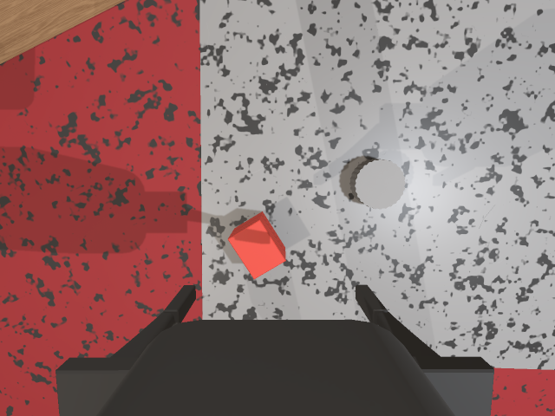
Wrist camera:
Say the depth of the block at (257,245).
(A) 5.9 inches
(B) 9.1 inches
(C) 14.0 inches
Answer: B
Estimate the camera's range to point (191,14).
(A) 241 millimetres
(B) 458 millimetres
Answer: A
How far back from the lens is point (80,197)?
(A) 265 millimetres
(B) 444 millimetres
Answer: A
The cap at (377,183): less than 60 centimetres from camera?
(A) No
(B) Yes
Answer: B
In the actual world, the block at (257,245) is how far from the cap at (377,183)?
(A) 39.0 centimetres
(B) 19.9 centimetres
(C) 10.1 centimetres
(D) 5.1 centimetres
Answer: C
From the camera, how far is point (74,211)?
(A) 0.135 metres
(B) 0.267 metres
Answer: B
